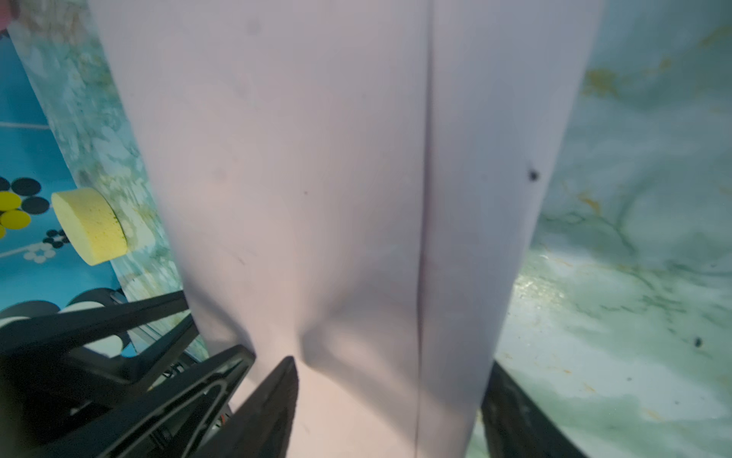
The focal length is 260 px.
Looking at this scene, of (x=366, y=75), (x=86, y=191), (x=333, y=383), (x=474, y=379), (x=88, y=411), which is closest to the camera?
(x=366, y=75)

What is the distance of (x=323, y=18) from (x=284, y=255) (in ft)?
0.20

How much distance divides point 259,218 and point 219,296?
5.7 cm

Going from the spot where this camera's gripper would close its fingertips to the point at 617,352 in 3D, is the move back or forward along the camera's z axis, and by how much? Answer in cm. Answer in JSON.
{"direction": "forward", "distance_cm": 2.3}

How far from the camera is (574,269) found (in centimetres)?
11.5

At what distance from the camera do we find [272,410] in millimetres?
80

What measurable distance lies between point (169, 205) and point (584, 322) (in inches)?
7.29

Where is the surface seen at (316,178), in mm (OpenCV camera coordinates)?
(-16, -11, 65)

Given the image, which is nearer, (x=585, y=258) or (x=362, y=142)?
(x=362, y=142)

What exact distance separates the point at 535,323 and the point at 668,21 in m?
0.12

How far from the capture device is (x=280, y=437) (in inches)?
3.42

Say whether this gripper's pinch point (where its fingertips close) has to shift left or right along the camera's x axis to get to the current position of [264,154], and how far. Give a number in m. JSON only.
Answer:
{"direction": "left", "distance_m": 0.031}

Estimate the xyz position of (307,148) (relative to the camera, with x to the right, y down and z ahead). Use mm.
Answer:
(-18, -17, 62)

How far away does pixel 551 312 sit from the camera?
0.412 ft

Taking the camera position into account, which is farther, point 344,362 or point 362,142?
point 344,362

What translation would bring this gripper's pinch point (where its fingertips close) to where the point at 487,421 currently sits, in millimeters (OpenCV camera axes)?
(36, 13, -7)

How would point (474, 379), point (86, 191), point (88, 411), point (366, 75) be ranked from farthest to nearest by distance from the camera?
1. point (86, 191)
2. point (88, 411)
3. point (474, 379)
4. point (366, 75)

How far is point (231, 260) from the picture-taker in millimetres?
96

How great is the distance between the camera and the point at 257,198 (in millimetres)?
75

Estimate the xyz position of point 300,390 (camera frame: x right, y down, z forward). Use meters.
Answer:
(-0.035, 0.067, 0.110)

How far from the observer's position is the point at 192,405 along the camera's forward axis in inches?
4.35

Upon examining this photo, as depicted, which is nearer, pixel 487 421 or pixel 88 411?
pixel 487 421

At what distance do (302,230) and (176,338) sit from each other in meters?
0.13

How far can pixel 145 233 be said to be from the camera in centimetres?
32.4

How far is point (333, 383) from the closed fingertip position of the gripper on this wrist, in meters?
0.02

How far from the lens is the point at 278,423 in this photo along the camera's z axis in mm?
85

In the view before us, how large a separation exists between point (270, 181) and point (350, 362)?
6.2 cm
